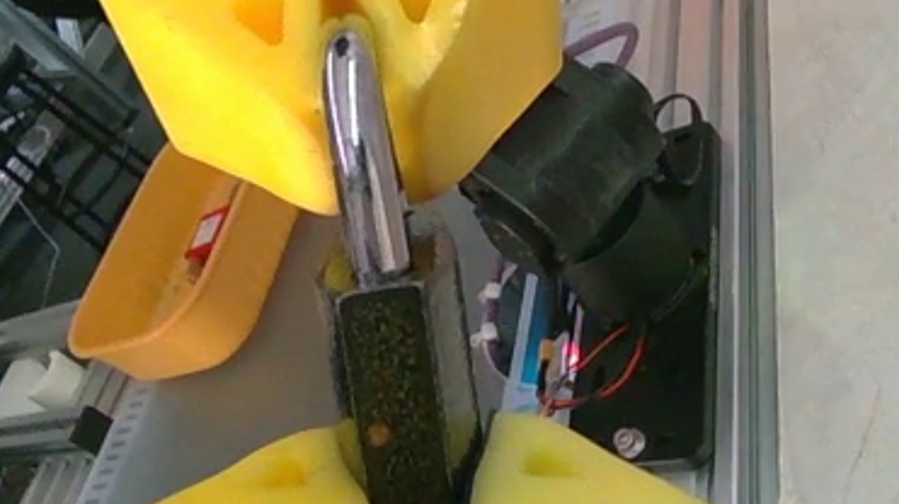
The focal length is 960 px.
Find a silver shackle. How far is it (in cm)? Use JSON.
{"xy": [359, 153], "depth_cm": 7.6}
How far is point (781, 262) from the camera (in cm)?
44.8
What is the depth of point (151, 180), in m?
0.827
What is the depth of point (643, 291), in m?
0.443
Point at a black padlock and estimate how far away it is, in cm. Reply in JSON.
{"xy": [410, 425], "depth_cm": 7.4}
